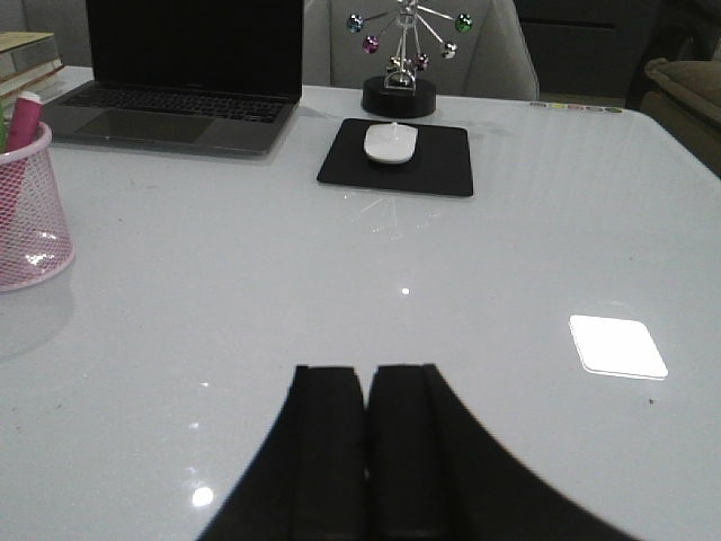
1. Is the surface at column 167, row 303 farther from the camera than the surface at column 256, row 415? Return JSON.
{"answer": true}
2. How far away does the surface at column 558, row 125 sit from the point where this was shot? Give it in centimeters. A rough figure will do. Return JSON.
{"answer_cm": 76}
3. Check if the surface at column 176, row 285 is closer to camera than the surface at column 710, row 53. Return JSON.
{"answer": true}
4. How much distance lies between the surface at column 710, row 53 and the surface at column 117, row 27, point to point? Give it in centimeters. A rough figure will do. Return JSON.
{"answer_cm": 160}
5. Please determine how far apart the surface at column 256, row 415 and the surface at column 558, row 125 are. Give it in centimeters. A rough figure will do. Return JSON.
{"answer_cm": 62}
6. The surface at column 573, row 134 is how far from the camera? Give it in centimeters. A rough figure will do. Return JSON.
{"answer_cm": 74}
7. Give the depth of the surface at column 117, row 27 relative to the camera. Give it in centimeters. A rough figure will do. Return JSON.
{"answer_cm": 77}
